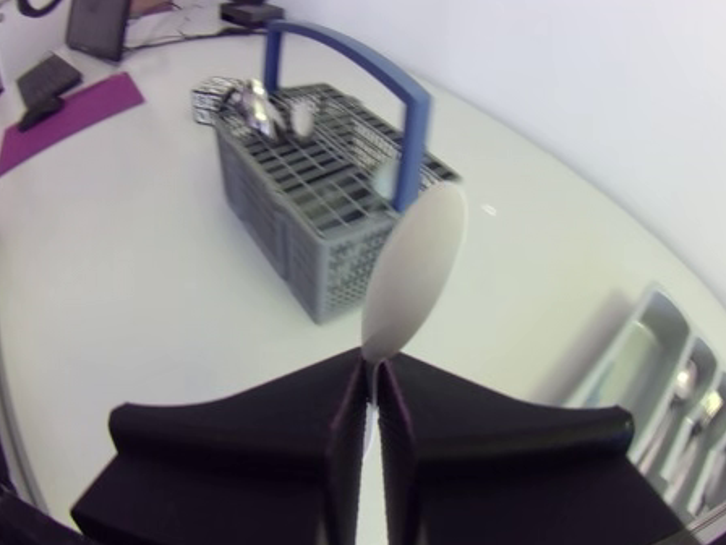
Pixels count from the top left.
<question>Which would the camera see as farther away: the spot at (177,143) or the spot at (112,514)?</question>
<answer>spot at (177,143)</answer>
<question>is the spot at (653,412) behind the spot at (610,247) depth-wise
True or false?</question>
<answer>false</answer>
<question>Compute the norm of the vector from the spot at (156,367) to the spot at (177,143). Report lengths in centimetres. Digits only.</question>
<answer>35.6</answer>
